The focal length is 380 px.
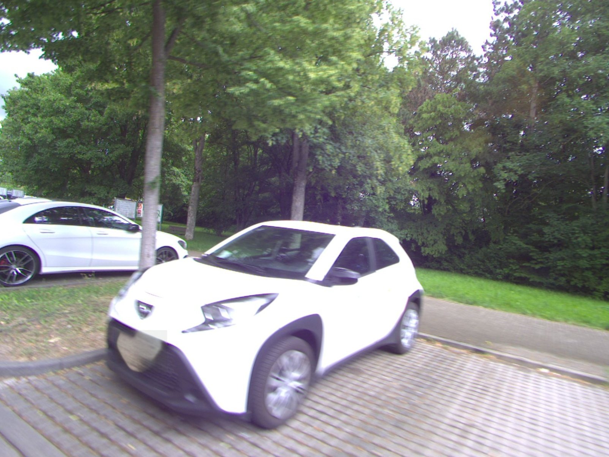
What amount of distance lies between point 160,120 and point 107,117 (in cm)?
1989

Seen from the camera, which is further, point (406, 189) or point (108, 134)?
point (108, 134)

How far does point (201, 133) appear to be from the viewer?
1285 centimetres

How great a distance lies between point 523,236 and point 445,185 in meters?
5.86

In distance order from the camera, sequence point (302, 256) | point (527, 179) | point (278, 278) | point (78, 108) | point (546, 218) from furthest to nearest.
point (78, 108) > point (527, 179) > point (546, 218) > point (302, 256) > point (278, 278)

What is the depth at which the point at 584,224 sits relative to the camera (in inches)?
676

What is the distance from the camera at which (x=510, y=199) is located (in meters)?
24.7

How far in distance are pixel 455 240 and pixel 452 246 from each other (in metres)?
0.50

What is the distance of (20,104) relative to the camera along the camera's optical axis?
88.0 feet

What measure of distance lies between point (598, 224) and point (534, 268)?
15.0 ft

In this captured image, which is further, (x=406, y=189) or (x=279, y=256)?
(x=406, y=189)

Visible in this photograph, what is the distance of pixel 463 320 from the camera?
21.6ft

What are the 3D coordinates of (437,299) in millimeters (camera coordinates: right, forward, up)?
(3104, 8549, -1600)

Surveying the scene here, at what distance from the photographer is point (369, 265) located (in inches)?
155

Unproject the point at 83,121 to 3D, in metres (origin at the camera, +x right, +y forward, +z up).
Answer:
(-12.69, 22.51, 5.90)

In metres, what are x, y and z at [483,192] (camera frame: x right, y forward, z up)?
(10.34, 21.23, 1.98)

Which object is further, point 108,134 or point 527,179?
point 108,134

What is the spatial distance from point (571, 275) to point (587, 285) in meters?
1.25

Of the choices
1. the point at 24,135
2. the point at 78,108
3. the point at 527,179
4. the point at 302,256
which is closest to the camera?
the point at 302,256

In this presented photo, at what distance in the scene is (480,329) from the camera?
6034 mm

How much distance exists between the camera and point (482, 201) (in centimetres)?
2120

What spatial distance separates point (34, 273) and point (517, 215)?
24087 millimetres

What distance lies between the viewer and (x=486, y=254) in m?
22.0
